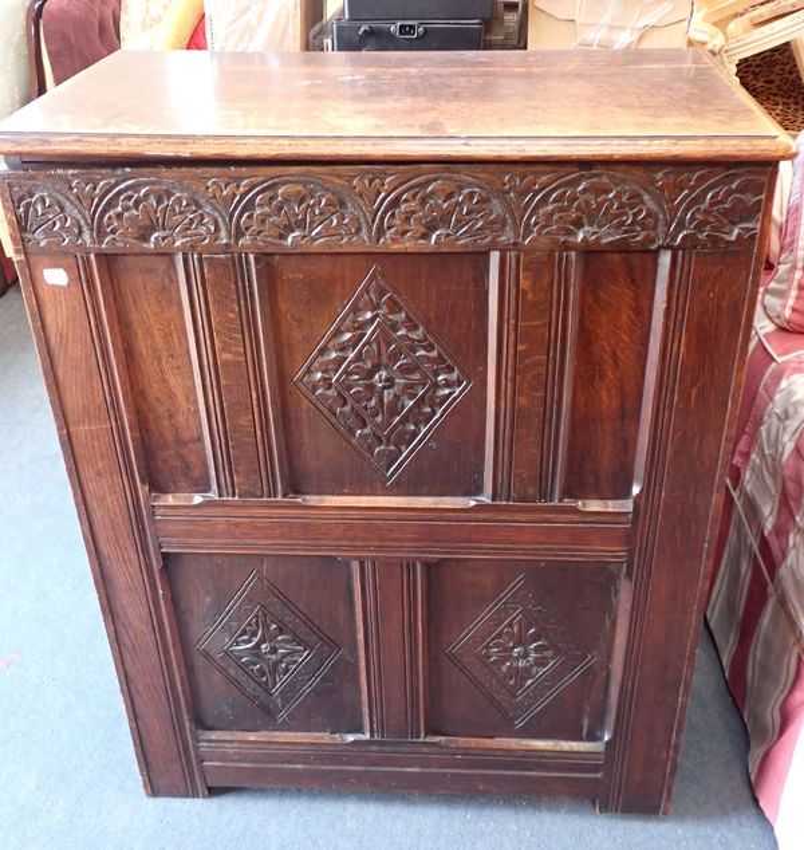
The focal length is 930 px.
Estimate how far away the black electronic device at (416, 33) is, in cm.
156.7
